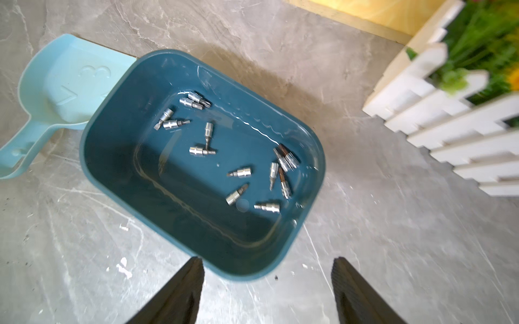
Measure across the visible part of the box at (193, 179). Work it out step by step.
Actual span ≈ 16.8 cm
Edge pixels: (157, 232), (253, 92)
Span in pixels = √((253 - 157)² + (232 - 92)²) = 170 px
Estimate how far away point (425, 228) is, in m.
0.241
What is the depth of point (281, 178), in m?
0.246
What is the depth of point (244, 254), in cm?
22.4
